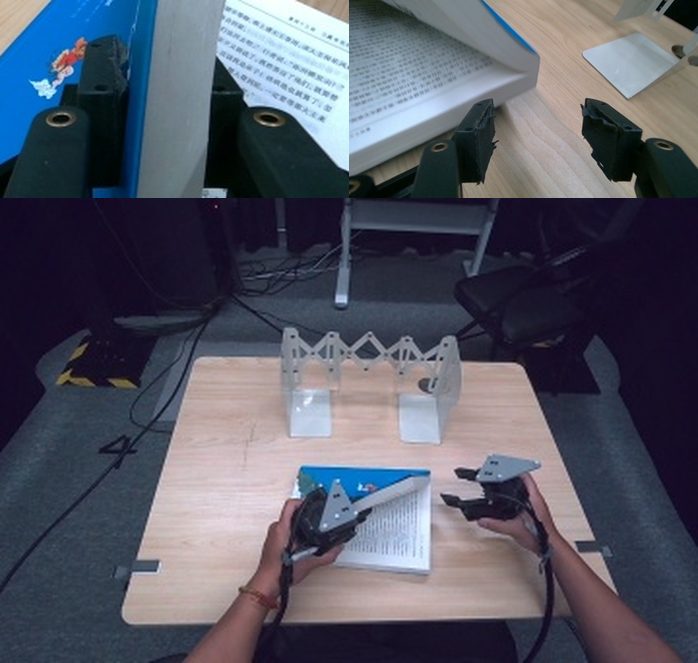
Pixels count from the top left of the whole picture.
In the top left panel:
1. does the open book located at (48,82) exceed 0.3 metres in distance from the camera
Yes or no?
No.
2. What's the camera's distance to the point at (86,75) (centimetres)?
About 9.1 centimetres.
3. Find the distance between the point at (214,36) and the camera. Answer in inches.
About 3.0 inches.
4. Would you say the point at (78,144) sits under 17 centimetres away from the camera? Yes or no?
Yes.
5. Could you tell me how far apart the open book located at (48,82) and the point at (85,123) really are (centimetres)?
About 9.5 centimetres.
